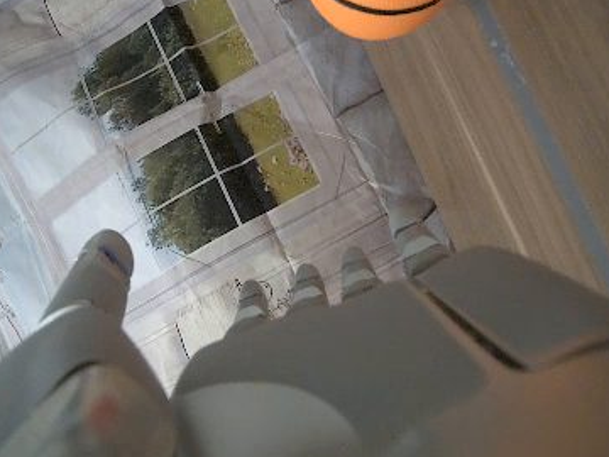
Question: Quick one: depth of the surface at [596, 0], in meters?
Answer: 0.216

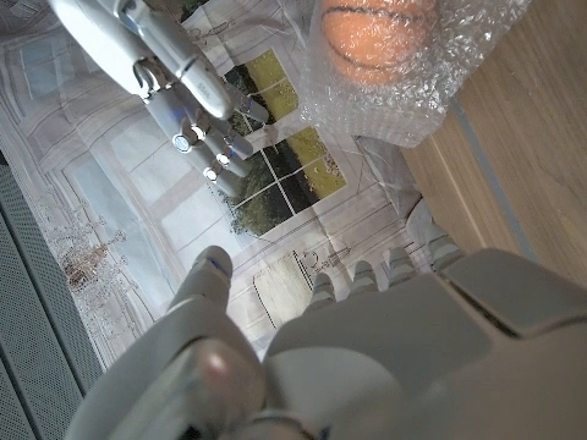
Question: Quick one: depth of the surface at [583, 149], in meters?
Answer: 0.180

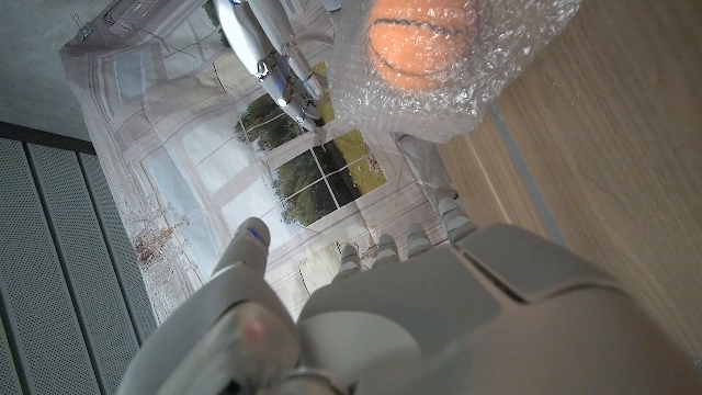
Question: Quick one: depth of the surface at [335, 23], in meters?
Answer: 0.638

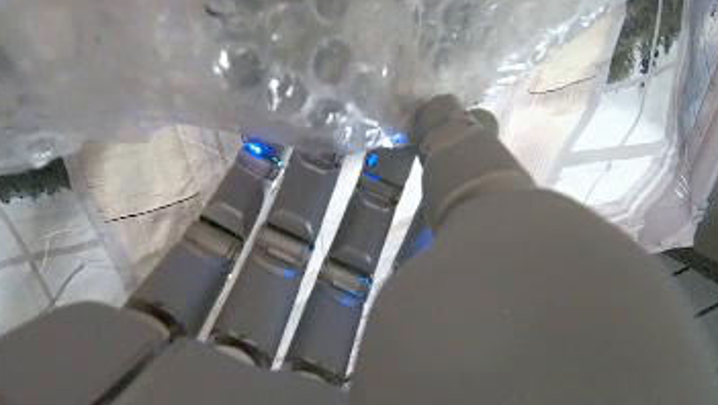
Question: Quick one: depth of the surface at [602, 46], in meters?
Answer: 0.677

